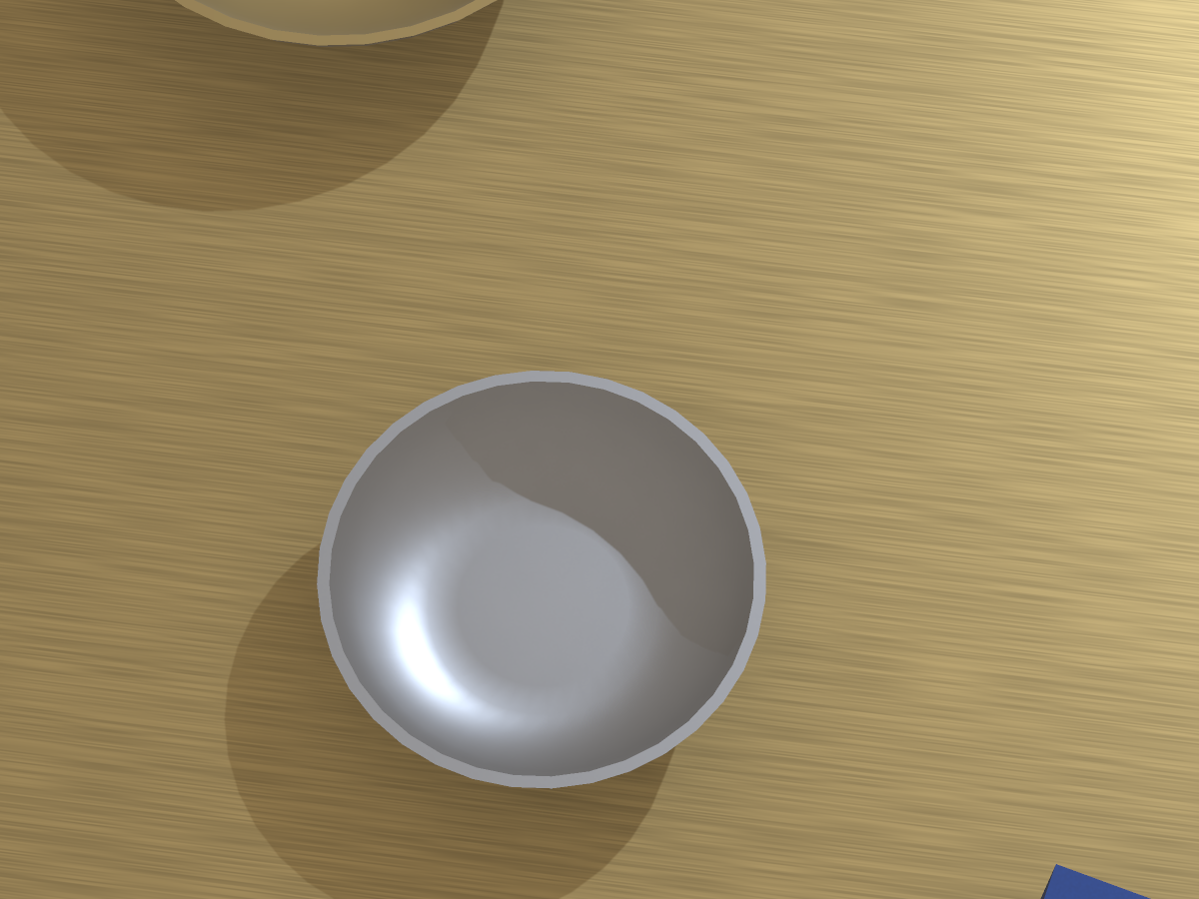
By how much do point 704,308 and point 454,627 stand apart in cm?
11.1

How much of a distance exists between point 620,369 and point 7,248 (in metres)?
0.166

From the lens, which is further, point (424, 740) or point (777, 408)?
point (777, 408)

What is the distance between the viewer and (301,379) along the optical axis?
0.859 meters

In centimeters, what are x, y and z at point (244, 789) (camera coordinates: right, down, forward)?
(-8.7, 8.4, 81.4)

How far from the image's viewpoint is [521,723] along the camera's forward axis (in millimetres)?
815

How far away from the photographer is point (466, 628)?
827 mm

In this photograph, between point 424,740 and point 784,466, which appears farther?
point 784,466

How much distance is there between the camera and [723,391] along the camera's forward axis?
85.8 centimetres

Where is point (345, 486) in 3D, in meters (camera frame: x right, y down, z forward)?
(-0.063, 0.009, 0.819)

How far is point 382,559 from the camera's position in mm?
827

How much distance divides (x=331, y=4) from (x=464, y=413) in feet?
0.442

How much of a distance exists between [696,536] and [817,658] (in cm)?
4.3

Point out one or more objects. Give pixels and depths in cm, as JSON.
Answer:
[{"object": "bowl", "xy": [542, 579], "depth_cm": 83.2}]

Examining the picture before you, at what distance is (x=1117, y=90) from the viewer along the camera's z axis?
89.4cm

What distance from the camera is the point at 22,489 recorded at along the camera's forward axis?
33.31 inches

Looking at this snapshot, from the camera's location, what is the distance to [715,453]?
82.3 centimetres
